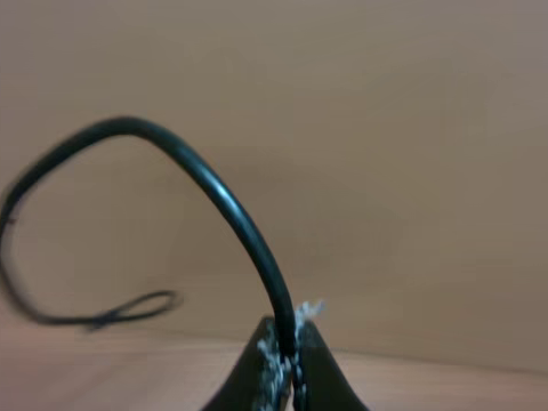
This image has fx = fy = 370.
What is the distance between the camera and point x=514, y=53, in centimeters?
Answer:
24.4 cm.
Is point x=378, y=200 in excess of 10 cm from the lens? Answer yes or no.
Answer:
Yes.
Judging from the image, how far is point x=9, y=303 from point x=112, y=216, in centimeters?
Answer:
28.5 cm.
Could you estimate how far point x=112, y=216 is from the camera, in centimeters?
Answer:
42.9 cm.
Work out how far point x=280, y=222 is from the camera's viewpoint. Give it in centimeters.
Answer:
39.9 cm.
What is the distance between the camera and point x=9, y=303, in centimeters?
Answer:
56.9 cm.
